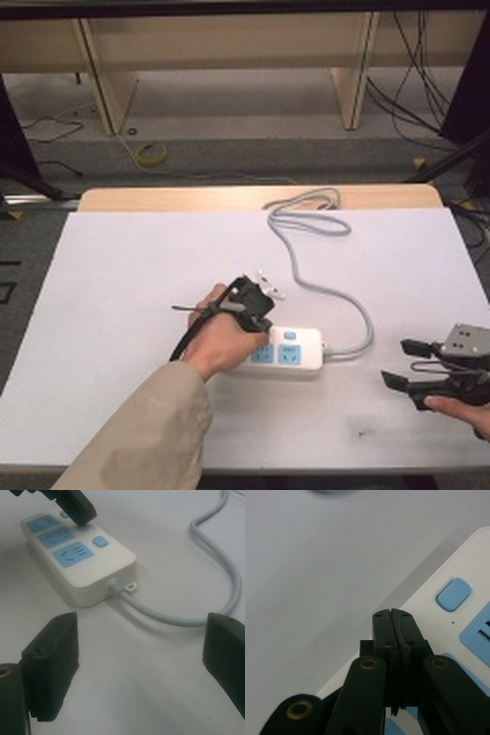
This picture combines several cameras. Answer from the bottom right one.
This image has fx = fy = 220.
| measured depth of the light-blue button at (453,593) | 11.7 cm |
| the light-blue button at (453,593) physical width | 1.2 cm |
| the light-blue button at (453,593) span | 1.9 cm |
